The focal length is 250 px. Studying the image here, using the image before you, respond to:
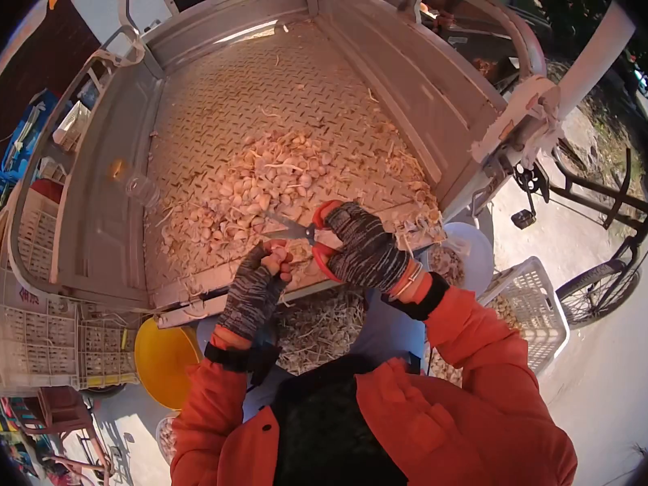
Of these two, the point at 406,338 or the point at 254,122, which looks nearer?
the point at 406,338

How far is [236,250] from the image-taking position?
0.507 meters

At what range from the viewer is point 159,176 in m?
0.609

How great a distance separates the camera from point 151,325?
2.240ft

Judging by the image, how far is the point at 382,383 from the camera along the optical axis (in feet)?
0.891

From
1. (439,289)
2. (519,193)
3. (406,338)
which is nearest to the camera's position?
(439,289)

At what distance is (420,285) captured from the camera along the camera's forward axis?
297 millimetres

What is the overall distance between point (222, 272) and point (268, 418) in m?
0.329

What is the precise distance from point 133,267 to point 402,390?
65.0 cm

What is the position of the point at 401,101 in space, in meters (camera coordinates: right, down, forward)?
(0.189, -0.352, 0.524)

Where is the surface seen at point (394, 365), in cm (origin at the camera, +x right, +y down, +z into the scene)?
(9.8, 16.9, 30.5)

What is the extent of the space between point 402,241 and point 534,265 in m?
0.584

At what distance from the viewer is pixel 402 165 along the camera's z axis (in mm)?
521

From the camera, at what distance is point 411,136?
50.7cm

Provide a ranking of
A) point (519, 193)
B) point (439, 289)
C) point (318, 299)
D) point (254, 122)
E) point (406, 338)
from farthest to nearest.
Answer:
point (519, 193) > point (318, 299) > point (254, 122) > point (406, 338) > point (439, 289)

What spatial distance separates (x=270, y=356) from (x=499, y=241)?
110.1 centimetres

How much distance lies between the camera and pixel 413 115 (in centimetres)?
48.8

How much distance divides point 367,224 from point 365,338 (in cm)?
31.3

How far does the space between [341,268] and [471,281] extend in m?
0.755

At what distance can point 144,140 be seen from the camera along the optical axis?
64.3 centimetres

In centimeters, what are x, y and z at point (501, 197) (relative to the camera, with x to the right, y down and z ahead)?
(92.4, -24.3, 104.2)

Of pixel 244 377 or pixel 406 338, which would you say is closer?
pixel 244 377
